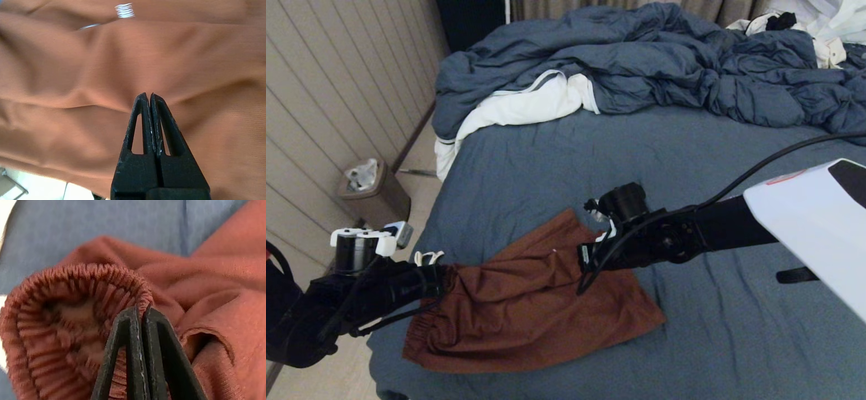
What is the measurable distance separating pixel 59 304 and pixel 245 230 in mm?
124

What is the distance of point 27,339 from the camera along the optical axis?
15.5cm

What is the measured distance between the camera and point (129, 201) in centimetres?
19.0

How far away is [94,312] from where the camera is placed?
0.540 feet

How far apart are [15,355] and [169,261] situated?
99 millimetres

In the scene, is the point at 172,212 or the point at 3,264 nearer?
the point at 3,264

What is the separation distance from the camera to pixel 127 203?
19.0 cm

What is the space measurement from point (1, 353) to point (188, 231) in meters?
0.131

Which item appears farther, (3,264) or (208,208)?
(208,208)

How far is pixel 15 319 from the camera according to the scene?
0.156m

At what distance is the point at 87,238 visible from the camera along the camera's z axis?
0.595 ft

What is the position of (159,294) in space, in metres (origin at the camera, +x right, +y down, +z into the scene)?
(0.014, -0.003, 0.181)

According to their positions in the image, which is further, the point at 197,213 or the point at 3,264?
the point at 197,213

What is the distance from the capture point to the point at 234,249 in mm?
205

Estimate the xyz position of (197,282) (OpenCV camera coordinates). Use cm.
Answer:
(3.6, -0.9, 18.8)

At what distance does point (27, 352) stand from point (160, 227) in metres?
0.106

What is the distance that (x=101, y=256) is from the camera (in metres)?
0.176

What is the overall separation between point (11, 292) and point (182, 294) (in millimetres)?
92

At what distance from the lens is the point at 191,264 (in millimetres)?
191

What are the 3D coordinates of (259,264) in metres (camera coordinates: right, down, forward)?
(0.076, -0.021, 0.203)
